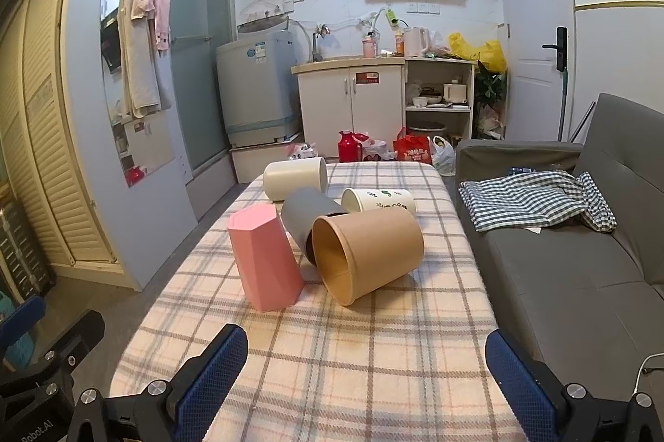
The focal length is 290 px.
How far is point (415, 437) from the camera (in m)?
0.169
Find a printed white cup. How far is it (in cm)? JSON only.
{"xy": [356, 201], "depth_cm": 33.2}
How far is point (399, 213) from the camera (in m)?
0.284
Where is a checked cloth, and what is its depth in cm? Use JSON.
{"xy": [374, 405], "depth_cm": 19.4}
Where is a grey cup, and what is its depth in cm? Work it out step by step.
Pixel: (304, 205)
Edges: (295, 240), (323, 194)
Size in the image = √((323 - 295)² + (240 - 194)²) = 54 px
Real size ≈ 6.5 cm
Depth = focal length · real size / size in the image = 290 · 6.5 / 54 = 34.9 cm
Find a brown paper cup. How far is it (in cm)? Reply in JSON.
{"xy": [361, 251], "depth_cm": 24.5}
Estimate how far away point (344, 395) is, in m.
0.203
